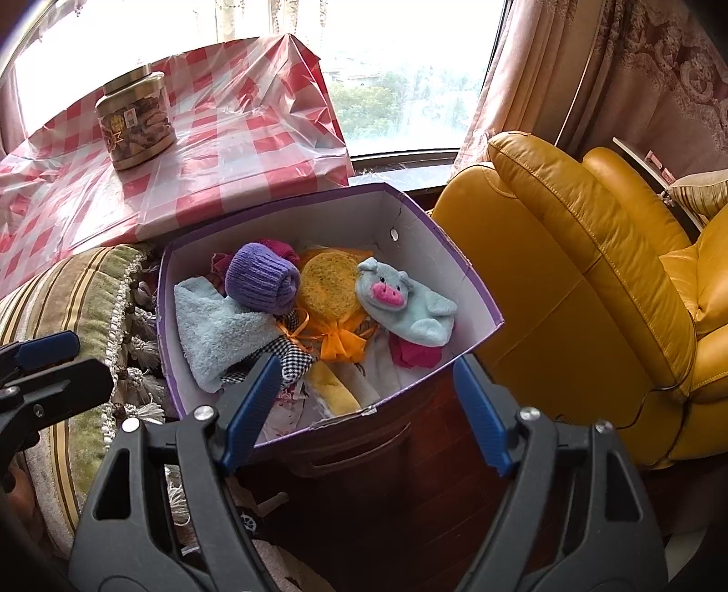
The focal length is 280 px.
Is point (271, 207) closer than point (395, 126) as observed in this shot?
Yes

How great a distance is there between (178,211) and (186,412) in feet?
0.695

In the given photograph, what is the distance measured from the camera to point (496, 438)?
66 mm

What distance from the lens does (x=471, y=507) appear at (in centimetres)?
56.1

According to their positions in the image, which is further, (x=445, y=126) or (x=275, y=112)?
(x=445, y=126)

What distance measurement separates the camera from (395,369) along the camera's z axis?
0.320m

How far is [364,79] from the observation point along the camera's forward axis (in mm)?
968

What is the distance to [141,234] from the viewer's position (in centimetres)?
23.6

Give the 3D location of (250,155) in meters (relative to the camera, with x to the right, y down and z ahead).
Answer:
(-0.162, -0.175, 0.330)

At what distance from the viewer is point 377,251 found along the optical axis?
43.6 cm

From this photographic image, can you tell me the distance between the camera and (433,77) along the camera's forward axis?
105.2 cm

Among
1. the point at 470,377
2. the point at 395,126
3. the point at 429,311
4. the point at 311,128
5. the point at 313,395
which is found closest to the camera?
the point at 470,377

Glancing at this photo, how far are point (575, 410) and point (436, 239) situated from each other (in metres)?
0.483

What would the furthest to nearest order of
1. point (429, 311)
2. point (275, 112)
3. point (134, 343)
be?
point (275, 112) → point (429, 311) → point (134, 343)

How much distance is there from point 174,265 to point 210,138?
0.245 m

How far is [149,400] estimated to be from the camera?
0.160 m

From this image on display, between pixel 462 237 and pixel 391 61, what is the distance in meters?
0.915

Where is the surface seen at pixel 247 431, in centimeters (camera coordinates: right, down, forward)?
(-3.9, 4.8, 7.6)

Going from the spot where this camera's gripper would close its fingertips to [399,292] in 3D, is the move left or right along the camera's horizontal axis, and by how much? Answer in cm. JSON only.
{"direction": "right", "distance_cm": 3.3}

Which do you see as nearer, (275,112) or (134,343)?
(134,343)

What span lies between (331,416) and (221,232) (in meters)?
0.239

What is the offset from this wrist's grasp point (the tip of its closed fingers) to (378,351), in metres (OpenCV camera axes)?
(0.012, 0.044, 0.197)

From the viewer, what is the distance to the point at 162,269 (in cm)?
24.2

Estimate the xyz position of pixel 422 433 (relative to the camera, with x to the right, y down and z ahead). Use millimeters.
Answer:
(153, 425, 704)

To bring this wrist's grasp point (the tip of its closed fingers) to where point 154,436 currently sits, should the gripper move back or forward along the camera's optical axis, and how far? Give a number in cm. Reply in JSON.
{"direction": "back", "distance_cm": 7.1}

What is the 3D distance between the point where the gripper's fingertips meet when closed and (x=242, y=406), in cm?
6.6

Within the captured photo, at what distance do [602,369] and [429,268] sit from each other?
38.5cm
